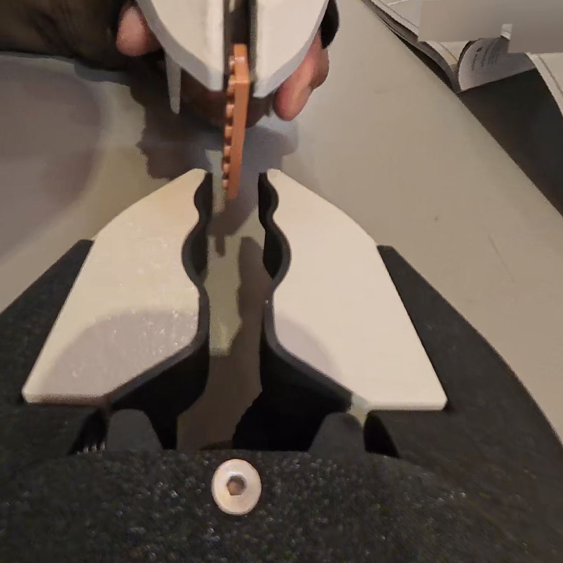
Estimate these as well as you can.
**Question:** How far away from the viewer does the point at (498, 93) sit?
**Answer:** 25.7cm

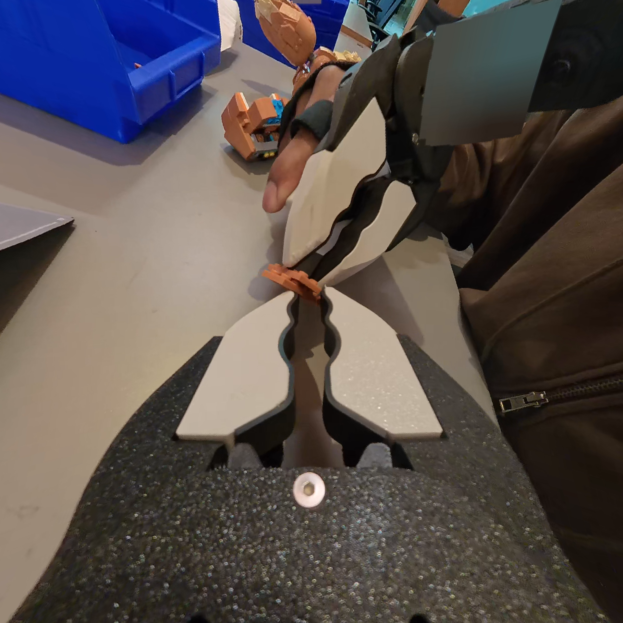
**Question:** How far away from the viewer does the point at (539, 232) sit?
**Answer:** 24.3cm

